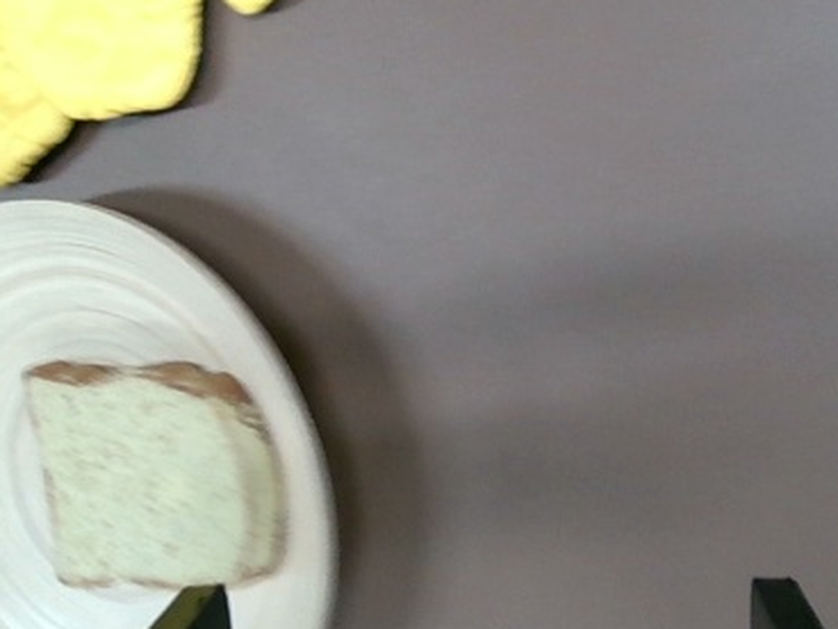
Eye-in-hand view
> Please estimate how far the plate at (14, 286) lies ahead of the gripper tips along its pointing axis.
280mm.
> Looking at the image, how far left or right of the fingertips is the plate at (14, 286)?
Left 254mm.
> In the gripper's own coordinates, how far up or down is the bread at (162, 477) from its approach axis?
Down 64mm.
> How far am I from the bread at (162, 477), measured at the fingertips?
307mm.
